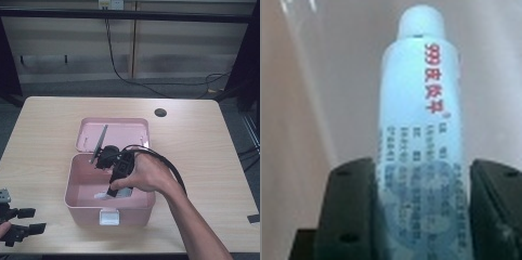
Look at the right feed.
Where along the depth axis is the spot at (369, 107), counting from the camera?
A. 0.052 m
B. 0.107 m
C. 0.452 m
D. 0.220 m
D
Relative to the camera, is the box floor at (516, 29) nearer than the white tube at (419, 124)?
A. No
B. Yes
A
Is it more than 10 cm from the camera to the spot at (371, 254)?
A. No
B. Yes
A
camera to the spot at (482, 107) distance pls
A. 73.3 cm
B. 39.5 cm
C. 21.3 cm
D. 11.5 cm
C
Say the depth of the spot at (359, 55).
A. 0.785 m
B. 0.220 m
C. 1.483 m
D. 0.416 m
B
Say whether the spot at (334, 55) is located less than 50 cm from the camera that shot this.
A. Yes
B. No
A
